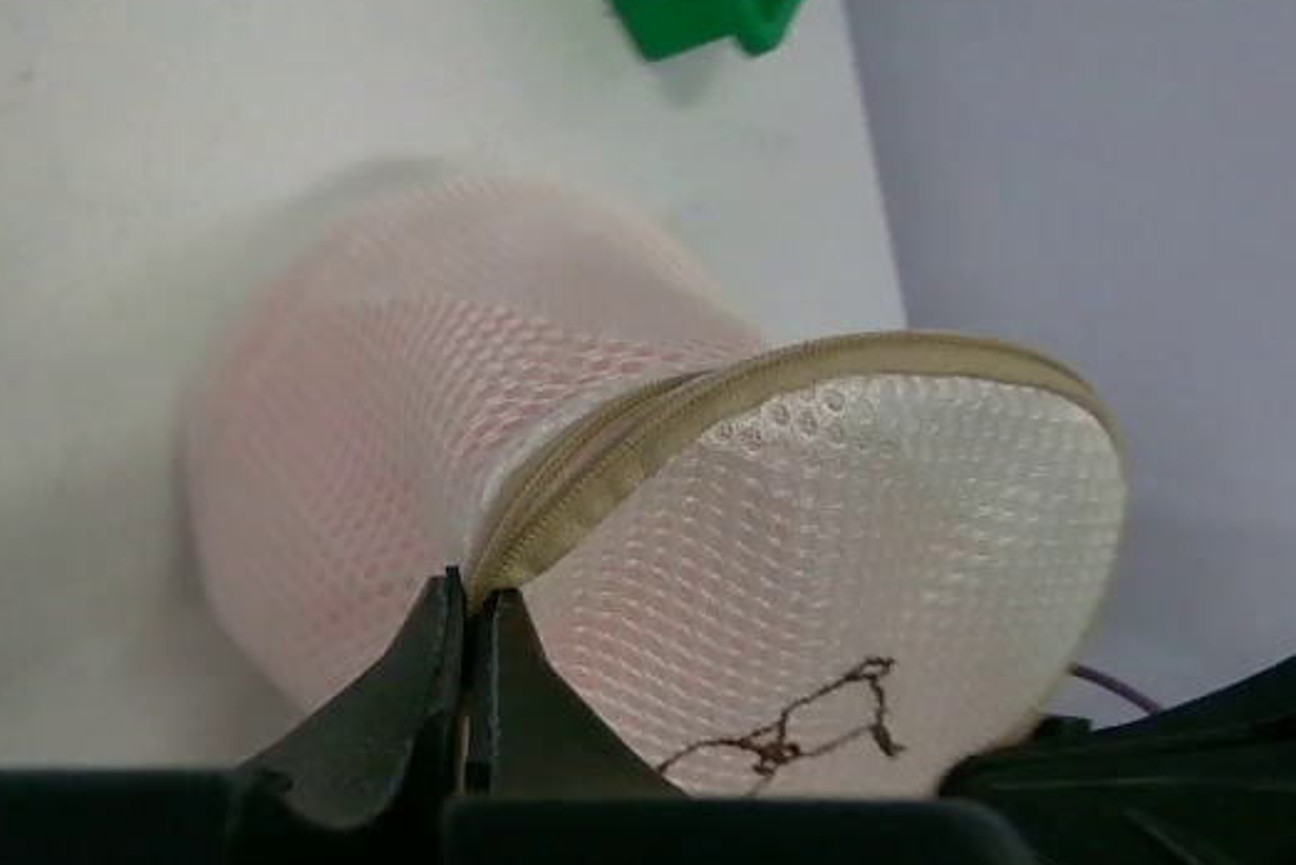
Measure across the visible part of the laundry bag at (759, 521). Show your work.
Real size: about 22.3 cm
Edges: (199, 399), (1102, 596)
Apparent size = sqrt((1102 - 199)^2 + (596 - 399)^2) = 924 px
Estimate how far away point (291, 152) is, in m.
0.296
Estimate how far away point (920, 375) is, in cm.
14.3
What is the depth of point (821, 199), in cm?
57.7
